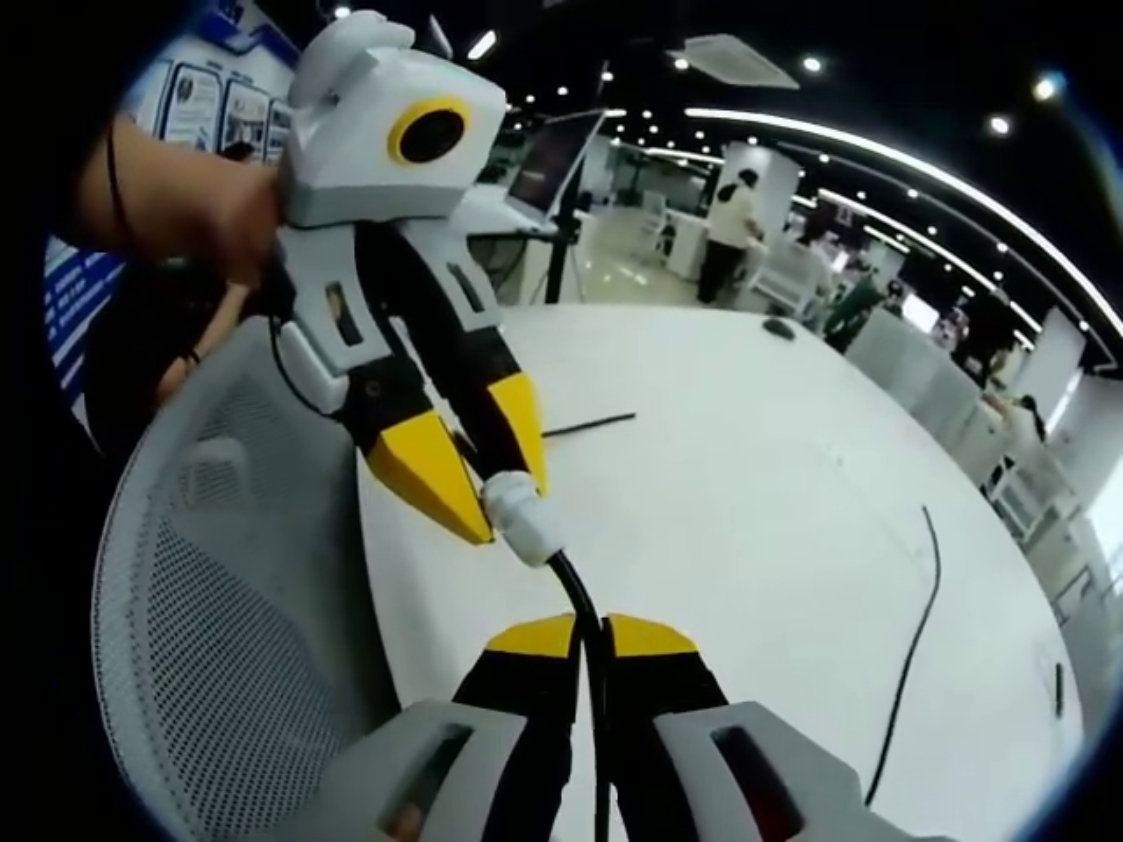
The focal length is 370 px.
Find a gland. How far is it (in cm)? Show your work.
Position in the image: (520, 507)
Opposite edges: (495, 476), (549, 556)
Size in pixels = √((549 − 495)² + (556 − 476)²) = 97 px
Actual size ≈ 3.3 cm
Depth = focal length × actual size / size in pixels = 370 × 3.3 / 97 = 12.6 cm
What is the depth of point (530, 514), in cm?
11.8
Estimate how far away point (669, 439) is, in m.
0.430
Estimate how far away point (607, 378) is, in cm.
50.8
